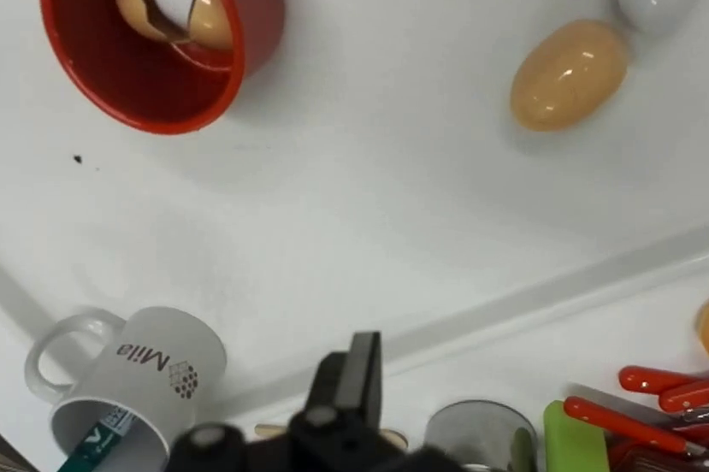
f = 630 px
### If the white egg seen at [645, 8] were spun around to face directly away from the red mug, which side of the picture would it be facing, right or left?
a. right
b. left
a

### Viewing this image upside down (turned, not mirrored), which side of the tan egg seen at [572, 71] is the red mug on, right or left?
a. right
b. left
a

